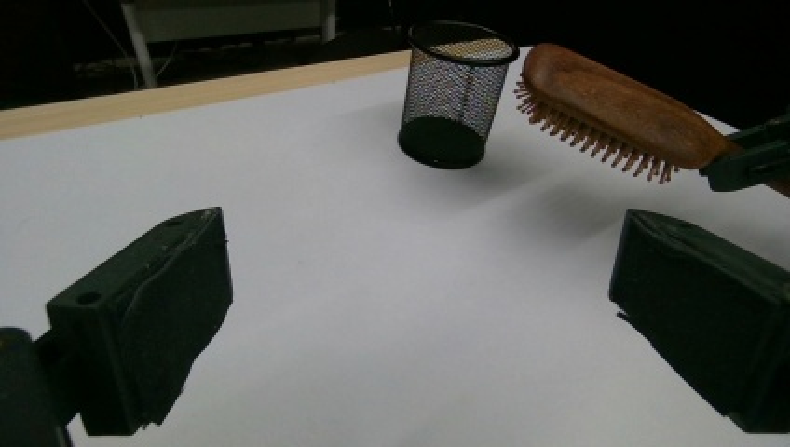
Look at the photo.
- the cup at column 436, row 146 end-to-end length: 13 cm
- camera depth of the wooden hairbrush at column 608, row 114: 25 cm
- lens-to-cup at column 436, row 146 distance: 35 cm
